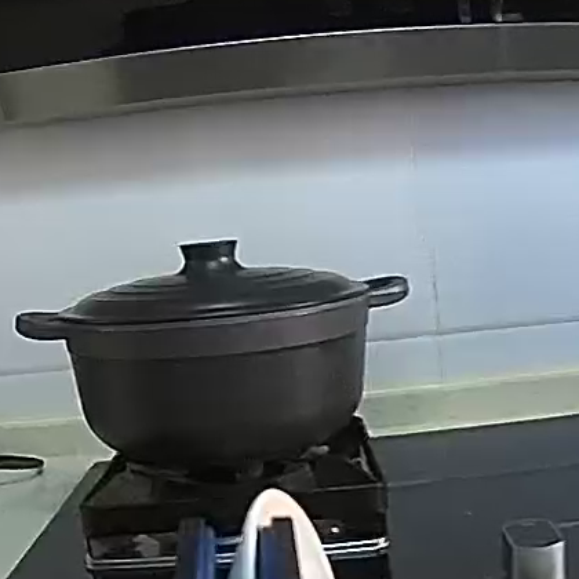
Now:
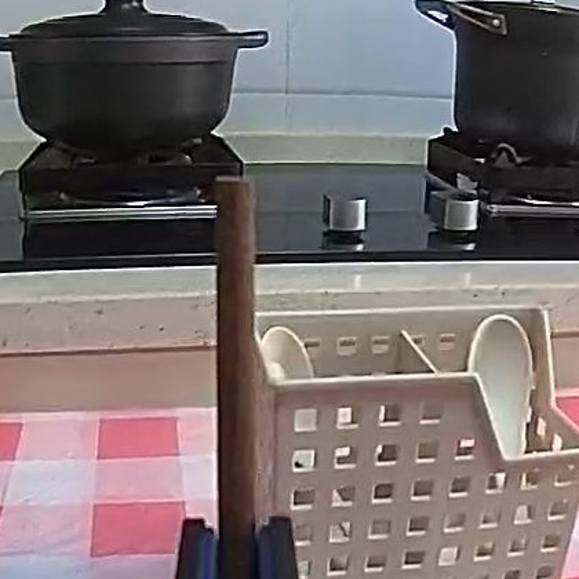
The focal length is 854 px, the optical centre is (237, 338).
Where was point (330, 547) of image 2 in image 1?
out of view
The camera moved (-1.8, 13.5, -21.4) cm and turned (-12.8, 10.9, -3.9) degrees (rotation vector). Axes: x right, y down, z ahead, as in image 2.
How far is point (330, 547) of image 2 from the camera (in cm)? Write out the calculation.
Same point in image 1: out of view, so can't triangulate
Depth ≈ 35.4 cm
